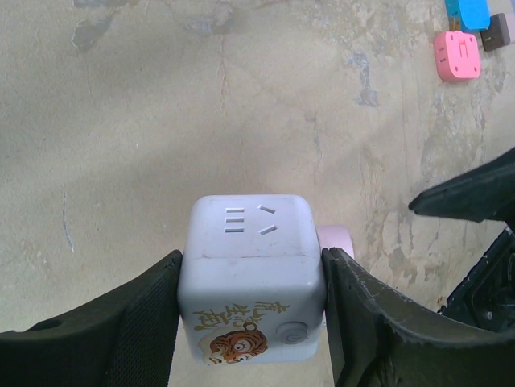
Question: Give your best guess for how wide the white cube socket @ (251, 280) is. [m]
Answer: 0.053 m

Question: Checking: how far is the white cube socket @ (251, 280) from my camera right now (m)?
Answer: 0.125 m

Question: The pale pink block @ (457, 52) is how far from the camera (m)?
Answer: 0.400 m

